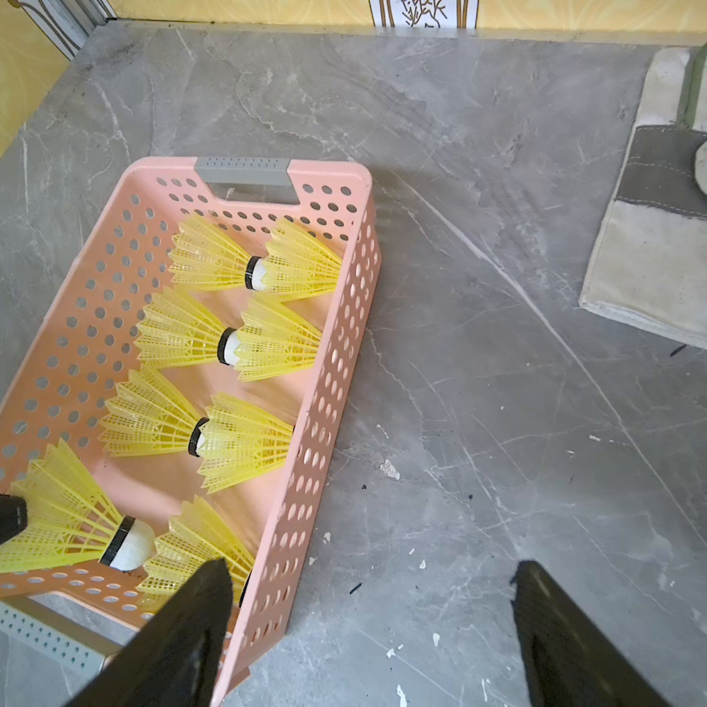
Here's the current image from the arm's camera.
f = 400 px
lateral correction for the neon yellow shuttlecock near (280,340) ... Left
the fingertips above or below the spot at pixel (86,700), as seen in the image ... Above
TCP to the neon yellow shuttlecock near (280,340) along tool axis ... 19.6 cm
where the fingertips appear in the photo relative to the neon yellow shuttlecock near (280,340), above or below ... Below
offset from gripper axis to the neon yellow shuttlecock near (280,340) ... Left 6.0 cm, down 2.9 cm
